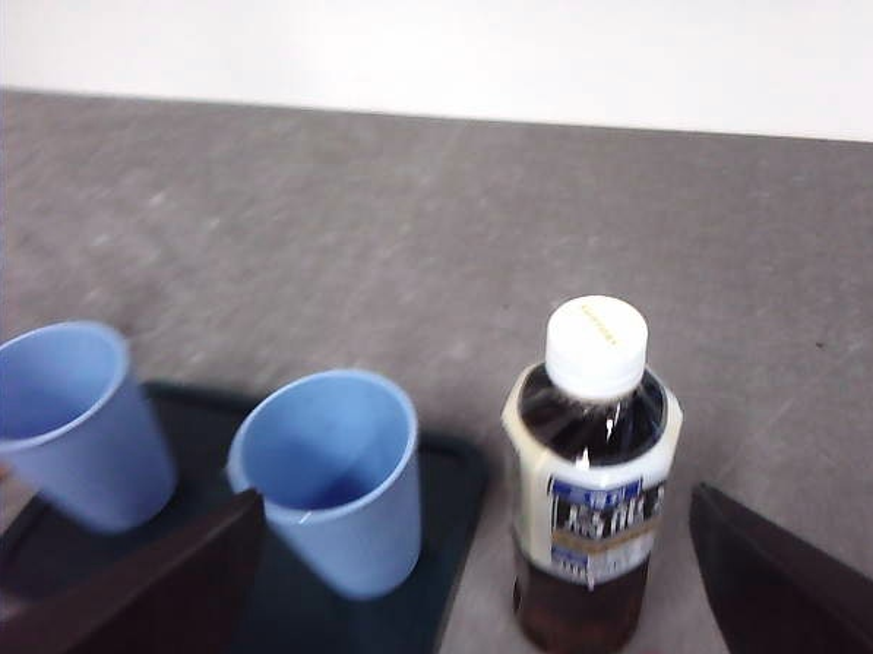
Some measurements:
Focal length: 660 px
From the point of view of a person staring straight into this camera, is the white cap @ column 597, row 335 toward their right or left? left
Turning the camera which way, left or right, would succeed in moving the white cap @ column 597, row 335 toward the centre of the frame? right
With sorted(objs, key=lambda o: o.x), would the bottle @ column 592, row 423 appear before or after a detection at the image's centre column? after
